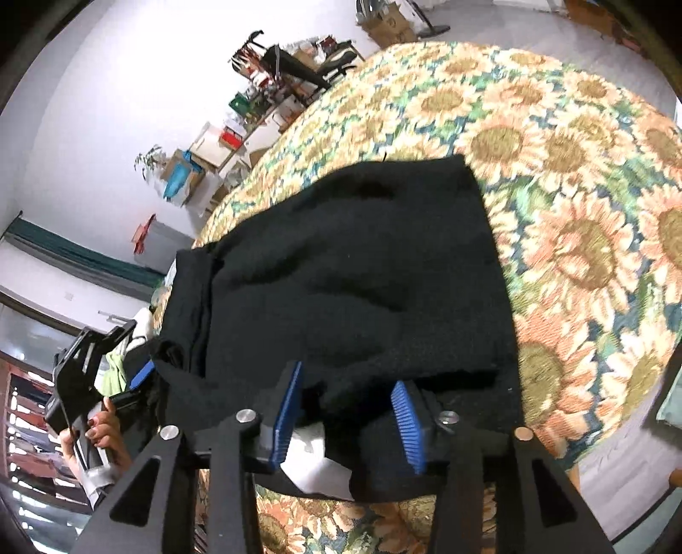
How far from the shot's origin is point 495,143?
0.14 metres

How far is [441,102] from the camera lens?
181 millimetres

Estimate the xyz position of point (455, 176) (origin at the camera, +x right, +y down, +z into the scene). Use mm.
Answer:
(69, -74, 138)

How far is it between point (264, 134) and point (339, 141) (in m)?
1.89

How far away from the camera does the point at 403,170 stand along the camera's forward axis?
0.16m

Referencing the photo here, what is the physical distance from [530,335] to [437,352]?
1.90 inches

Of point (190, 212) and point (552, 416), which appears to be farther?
point (190, 212)

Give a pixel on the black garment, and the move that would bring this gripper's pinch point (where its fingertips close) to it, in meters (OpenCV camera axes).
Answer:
(349, 273), offset (0.003, -0.052, 0.031)

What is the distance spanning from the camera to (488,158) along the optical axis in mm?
138

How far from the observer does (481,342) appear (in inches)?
4.03

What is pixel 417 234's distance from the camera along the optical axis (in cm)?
14.4

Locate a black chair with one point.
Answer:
(297, 64)

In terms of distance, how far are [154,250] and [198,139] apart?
116.9cm

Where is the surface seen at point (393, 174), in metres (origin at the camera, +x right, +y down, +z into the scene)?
(0.034, -0.082, 0.159)

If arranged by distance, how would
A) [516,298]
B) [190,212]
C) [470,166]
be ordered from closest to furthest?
[516,298]
[470,166]
[190,212]

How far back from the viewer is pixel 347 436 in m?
0.12

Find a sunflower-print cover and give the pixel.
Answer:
(567, 238)

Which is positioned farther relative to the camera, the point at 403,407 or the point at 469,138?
the point at 469,138

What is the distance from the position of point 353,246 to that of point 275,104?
1.99 m

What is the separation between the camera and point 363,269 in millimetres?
155
